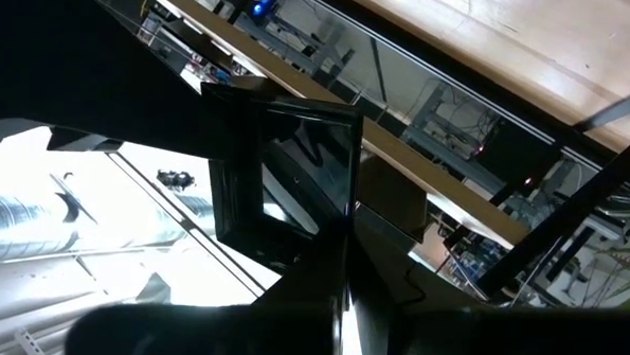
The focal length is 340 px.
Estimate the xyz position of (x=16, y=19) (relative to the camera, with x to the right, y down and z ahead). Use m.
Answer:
(-0.075, -0.039, 0.086)

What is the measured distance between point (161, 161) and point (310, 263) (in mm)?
4021

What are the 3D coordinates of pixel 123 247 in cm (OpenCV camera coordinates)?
(-182.9, 66.7, 328.0)

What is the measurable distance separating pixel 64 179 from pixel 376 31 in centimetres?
349.5

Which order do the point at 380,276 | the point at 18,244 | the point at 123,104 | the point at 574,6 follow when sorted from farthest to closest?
the point at 18,244, the point at 574,6, the point at 123,104, the point at 380,276

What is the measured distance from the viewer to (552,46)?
0.271 meters

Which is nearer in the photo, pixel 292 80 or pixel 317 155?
pixel 317 155

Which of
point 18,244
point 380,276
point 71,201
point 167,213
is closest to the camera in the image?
point 380,276

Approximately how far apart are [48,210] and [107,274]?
754 mm

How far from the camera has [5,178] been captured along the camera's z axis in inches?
104.41

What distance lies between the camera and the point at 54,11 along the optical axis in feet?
0.295

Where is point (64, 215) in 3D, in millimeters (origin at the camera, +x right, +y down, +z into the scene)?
(-1979, 301, 2708)

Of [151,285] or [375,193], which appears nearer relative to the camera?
[375,193]

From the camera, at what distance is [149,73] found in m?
0.102

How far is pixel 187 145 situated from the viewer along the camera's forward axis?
0.354 feet

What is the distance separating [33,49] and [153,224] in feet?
11.558

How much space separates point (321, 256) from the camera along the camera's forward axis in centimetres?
7.6

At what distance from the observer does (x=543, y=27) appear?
25.8cm

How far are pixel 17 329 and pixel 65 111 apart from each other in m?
2.893

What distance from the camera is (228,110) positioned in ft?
0.365

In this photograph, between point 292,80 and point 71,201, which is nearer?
point 292,80

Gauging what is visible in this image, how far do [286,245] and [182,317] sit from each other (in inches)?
3.83

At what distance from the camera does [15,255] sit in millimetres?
2474
